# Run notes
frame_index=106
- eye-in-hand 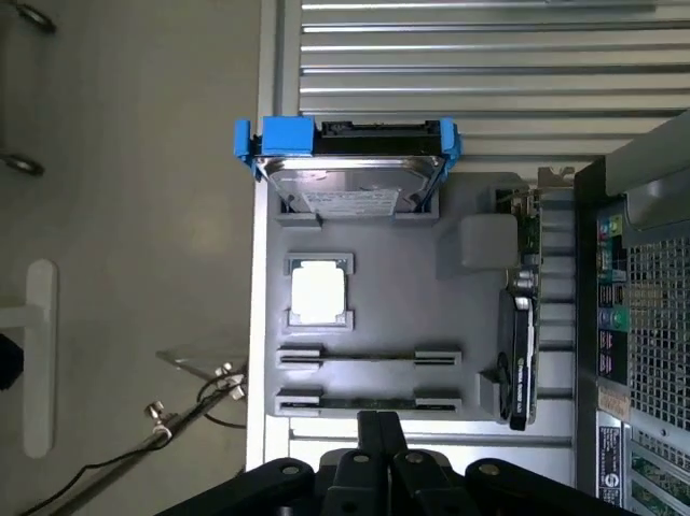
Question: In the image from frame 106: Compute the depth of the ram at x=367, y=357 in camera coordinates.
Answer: approx. 0.351 m

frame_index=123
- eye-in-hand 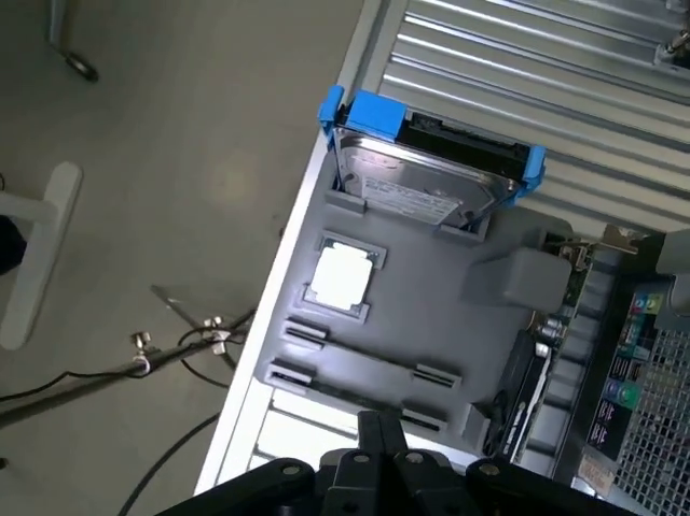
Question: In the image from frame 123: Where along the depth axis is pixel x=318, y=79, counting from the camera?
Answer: approx. 1.275 m

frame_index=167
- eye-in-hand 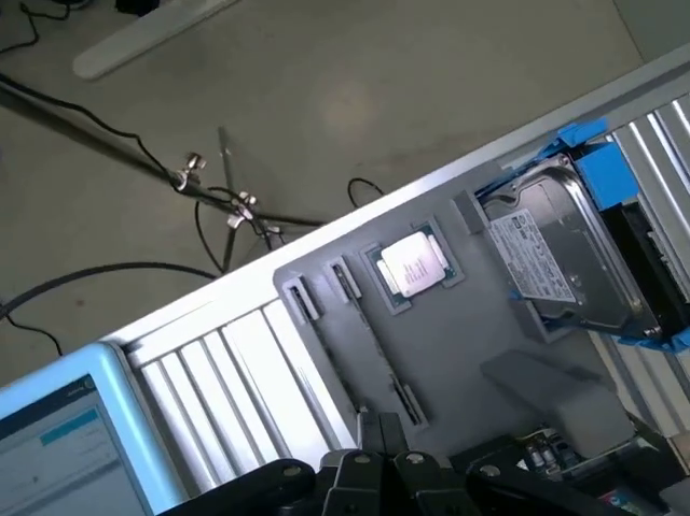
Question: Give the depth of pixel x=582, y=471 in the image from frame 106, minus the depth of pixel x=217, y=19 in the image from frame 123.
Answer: -0.992 m

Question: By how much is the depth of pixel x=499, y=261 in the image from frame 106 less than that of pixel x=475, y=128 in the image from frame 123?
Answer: 0.151 m

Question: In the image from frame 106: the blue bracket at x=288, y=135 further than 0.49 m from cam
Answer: nope

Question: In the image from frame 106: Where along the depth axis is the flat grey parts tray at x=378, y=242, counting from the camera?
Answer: approx. 0.359 m

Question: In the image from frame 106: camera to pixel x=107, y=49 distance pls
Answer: approx. 1.348 m

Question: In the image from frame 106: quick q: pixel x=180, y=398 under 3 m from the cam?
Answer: yep

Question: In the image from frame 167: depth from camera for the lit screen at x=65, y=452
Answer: approx. 0.316 m

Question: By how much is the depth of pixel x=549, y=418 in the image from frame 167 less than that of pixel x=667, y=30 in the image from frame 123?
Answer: 0.138 m

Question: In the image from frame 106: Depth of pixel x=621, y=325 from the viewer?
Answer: approx. 0.302 m

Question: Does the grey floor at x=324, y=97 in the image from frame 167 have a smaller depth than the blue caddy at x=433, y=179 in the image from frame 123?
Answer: nope

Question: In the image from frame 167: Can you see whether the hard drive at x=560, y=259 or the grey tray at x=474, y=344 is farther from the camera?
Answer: the grey tray

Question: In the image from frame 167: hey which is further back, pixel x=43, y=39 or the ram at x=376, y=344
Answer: pixel x=43, y=39

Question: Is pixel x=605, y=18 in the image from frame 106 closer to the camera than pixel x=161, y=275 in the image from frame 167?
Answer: yep

